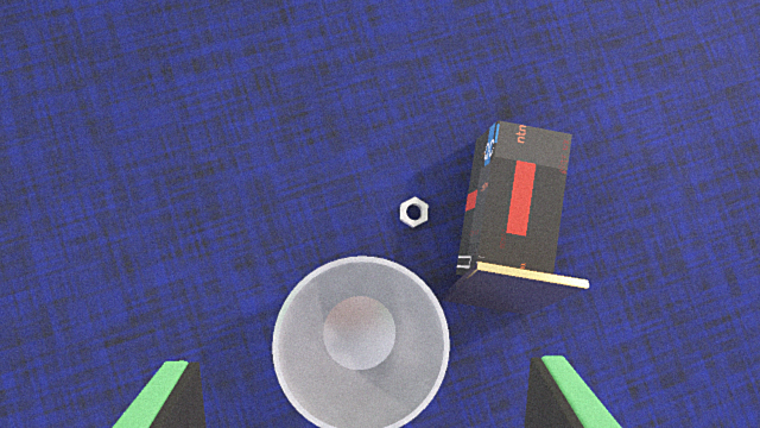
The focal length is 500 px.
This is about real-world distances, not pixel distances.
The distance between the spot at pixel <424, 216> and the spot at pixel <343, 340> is 0.090 m.
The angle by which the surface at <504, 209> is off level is 0 deg.
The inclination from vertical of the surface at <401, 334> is 41 deg.
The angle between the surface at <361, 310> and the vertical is 90 deg.
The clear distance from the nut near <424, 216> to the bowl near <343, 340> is 0.036 m.
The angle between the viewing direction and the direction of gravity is 6 deg.
